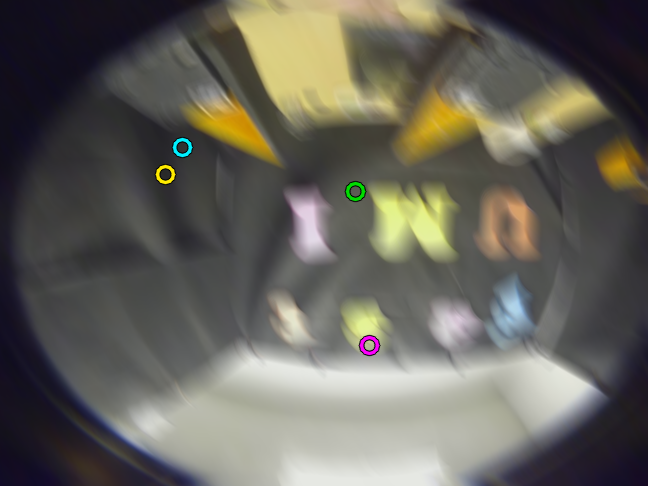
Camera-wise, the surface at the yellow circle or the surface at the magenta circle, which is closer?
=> the surface at the yellow circle
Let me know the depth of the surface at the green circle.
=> 939 mm
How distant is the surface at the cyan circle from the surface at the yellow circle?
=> 157 mm
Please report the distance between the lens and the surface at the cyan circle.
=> 679 mm
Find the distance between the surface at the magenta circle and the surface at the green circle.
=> 958 mm
